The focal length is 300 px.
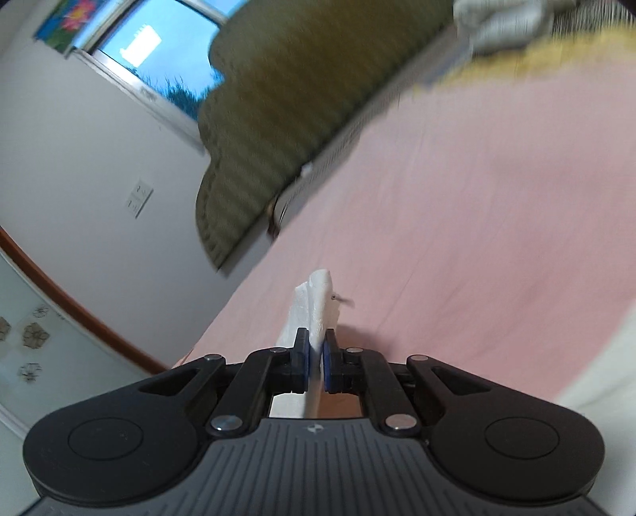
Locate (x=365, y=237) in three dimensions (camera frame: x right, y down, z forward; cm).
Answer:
(5.5, -3.6, 33.8)

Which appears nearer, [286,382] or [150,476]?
[150,476]

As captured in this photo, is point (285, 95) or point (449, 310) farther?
point (285, 95)

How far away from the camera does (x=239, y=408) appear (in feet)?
0.203

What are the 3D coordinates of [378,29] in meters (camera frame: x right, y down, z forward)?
(0.296, -1.157, 1.075)

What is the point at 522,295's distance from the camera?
145 millimetres

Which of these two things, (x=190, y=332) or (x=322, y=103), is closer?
(x=322, y=103)

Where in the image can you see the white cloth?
(313, 310)

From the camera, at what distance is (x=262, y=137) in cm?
117.8

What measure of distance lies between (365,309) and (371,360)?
17.2 cm

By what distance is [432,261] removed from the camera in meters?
0.228

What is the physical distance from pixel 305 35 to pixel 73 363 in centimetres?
190.3

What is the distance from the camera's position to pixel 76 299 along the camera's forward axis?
49.60 inches

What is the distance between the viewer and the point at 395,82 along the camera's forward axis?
1100mm

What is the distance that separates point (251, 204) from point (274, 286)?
0.878m

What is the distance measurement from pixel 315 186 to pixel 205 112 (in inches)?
26.78

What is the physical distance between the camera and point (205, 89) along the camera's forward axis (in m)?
1.123

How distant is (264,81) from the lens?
42.93 inches
